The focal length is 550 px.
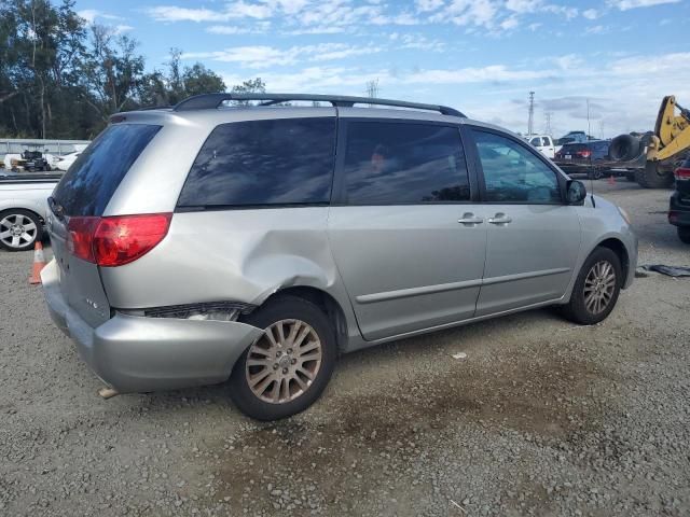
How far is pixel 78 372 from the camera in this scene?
3879 millimetres

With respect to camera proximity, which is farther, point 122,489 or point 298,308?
point 298,308

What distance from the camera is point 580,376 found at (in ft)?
12.8

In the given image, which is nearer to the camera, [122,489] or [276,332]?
[122,489]

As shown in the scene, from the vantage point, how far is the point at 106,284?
8.94 ft

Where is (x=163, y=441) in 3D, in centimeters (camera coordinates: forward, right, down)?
(305, -101, 102)

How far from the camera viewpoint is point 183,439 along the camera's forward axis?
3.07m

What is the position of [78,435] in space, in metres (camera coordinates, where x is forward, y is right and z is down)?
(3.08, -1.50, 1.00)

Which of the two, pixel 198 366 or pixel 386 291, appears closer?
pixel 198 366

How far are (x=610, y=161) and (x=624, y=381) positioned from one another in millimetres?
18445

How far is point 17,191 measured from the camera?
7.91 metres

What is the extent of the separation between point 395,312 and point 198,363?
1345mm

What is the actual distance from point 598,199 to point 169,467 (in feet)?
13.8

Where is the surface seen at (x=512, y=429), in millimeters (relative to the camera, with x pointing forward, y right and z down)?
(3189, 974, 993)

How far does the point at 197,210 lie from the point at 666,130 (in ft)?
59.3

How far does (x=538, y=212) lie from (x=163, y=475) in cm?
322

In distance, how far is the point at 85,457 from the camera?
2883mm

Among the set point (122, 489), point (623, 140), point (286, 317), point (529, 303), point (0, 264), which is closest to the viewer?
point (122, 489)

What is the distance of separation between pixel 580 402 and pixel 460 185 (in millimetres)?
1638

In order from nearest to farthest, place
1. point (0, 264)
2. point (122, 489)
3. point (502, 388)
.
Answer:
point (122, 489)
point (502, 388)
point (0, 264)

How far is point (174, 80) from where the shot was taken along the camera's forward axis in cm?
6900

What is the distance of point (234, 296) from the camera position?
288 centimetres

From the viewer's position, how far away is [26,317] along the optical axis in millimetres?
5047
